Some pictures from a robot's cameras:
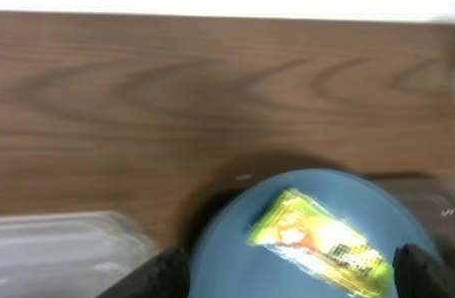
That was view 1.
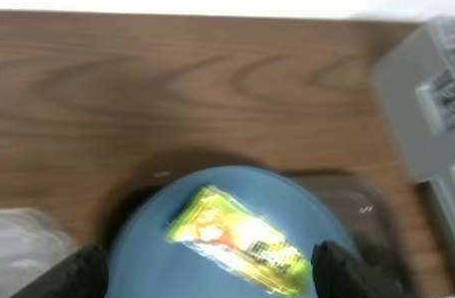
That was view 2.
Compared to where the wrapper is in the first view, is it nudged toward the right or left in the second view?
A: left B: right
A

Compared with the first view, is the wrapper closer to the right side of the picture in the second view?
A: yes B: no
B

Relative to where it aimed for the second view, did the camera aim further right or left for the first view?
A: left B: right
A

